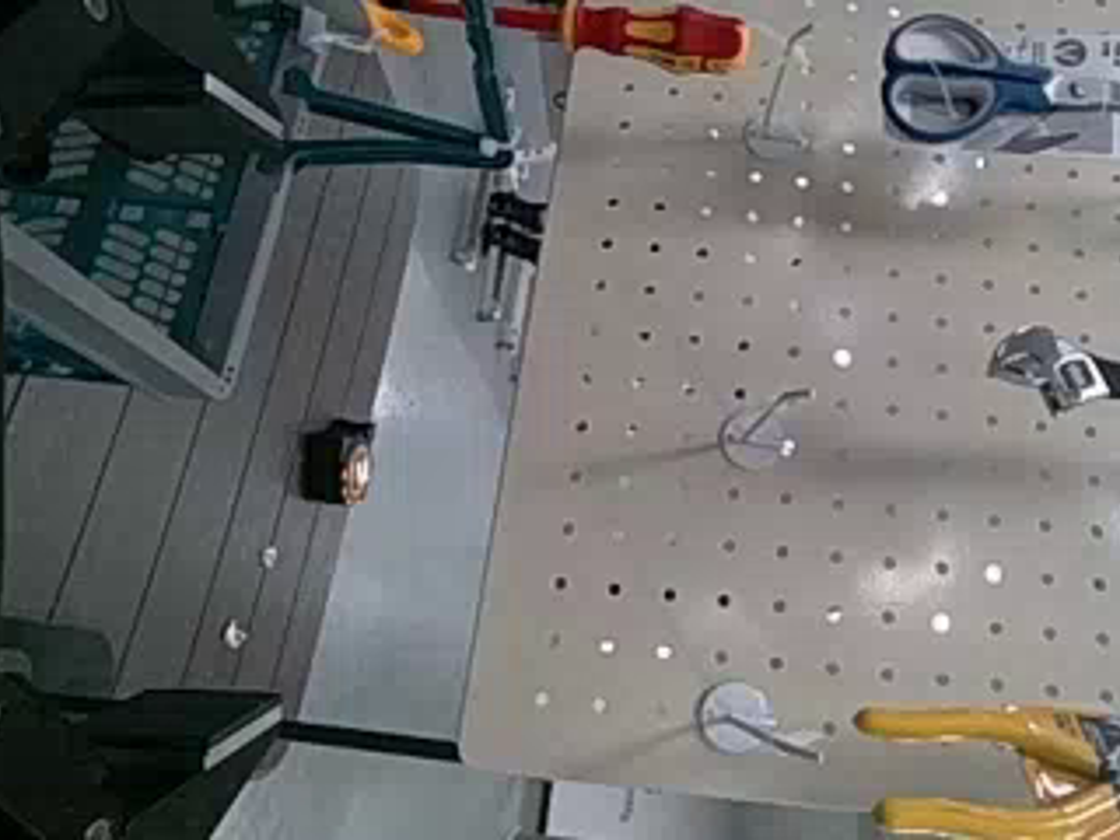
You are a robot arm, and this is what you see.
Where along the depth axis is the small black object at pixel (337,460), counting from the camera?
78 cm
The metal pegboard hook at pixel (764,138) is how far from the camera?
48 cm
